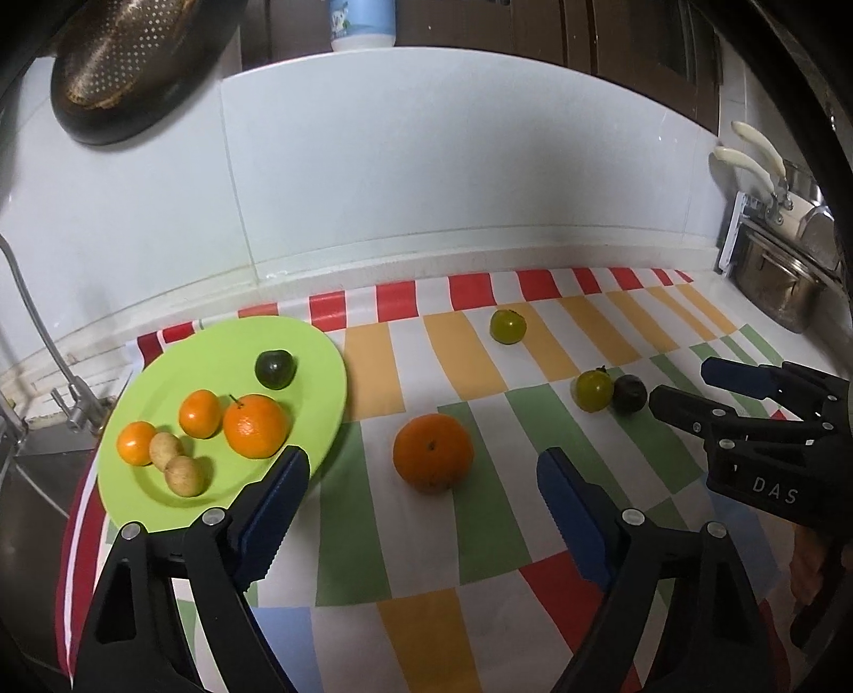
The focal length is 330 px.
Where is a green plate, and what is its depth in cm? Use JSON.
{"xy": [214, 359], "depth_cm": 24.7}
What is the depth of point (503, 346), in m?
0.258
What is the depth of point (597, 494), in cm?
7.8
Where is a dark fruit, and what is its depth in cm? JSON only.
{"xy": [273, 367], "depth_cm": 21.1}
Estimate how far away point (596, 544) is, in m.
0.064
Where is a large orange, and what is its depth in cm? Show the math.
Location: (433, 451)
Opposite edges: (399, 473), (465, 430)
Span in the image = sqrt((465 - 399)**2 + (473 - 430)**2) = 79 px
Actual span ~ 3.9 cm
Distance = focal length * actual span / span in the image = 330 * 3.9 / 79 = 16.3 cm
